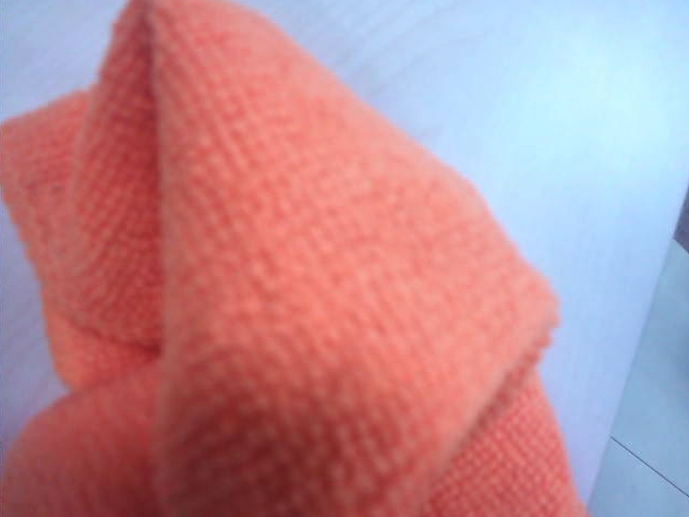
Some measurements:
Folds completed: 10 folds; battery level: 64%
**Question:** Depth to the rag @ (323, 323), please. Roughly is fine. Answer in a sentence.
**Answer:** From the viewpoint of this photo, the rag @ (323, 323) is 62 millimetres away.

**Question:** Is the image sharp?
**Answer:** No, the image is rather blurry, with a bright bluish glare at the upper right.

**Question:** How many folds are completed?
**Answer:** 10 folds are completed.

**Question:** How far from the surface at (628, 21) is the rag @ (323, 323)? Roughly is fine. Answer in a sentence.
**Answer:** The rag @ (323, 323) and the surface at (628, 21) sit about 188 millimetres from each other.

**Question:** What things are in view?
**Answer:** A crumpled orange cloth, a pale flat surface, and part of a tiled floor are in view.

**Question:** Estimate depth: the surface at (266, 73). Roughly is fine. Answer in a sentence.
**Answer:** The surface at (266, 73) appears at a camera distance of 72 millimetres.

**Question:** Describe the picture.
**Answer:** A close-up shows a folded, textured orange cloth above or on a pale surface, with some floor visible at the right edge.

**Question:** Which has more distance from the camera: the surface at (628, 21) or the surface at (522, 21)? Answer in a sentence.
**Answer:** Between the surface at (628, 21) and the surface at (522, 21), the one that lies farther from the camera is the surface at (628, 21).

